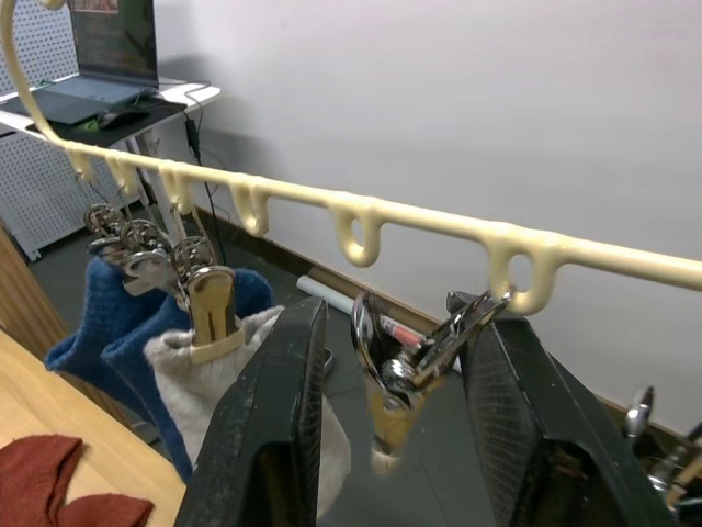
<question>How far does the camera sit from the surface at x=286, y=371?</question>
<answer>That's 7.1 cm.</answer>
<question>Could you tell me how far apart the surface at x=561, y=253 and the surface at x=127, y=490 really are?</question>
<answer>The distance is about 35.0 cm.</answer>
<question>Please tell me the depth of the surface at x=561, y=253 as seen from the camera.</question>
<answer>About 8.4 cm.</answer>
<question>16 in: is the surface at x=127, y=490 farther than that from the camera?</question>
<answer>no</answer>
